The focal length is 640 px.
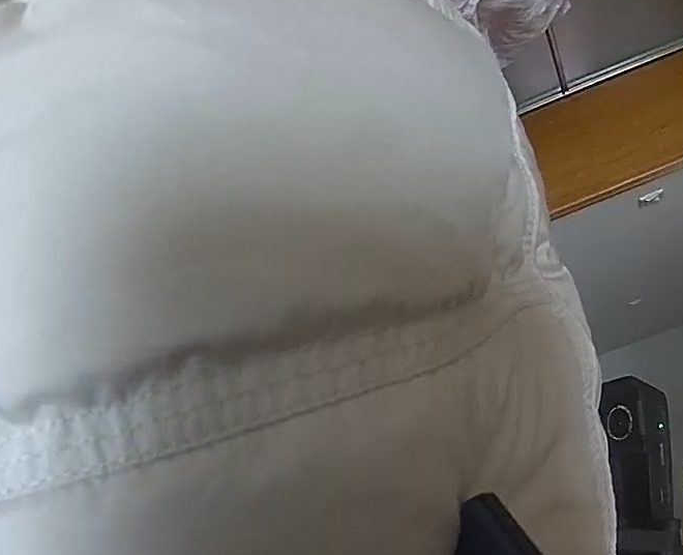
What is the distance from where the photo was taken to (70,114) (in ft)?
0.319

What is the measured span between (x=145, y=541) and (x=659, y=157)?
176.6cm

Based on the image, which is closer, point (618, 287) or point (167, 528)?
point (167, 528)

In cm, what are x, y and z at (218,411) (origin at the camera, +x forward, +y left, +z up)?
(9.2, 1.8, -2.0)

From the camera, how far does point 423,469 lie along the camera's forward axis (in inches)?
4.26

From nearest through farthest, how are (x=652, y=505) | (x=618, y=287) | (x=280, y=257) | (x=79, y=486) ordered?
1. (x=79, y=486)
2. (x=280, y=257)
3. (x=652, y=505)
4. (x=618, y=287)

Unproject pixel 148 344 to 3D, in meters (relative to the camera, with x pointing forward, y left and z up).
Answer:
(0.089, 0.028, -0.010)

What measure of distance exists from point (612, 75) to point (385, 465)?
1.814 m

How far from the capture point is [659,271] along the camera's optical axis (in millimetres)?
2741

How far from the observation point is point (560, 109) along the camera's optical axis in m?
1.684

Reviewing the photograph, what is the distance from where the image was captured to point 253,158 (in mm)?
106

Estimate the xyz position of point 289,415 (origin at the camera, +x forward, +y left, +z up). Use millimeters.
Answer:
(97, 8, -21)

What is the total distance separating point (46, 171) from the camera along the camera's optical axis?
0.093m

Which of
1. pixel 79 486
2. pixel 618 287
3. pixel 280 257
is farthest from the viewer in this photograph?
pixel 618 287

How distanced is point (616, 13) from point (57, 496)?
1.638 metres

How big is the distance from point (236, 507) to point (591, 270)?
249.1cm

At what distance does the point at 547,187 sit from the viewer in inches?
66.10

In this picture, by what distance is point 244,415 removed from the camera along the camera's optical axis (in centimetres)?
9.4

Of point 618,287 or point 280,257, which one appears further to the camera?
point 618,287

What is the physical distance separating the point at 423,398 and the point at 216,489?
0.138 ft

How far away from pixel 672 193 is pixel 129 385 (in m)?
1.980

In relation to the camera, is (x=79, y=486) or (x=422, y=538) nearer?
(x=79, y=486)

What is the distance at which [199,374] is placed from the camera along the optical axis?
0.092m
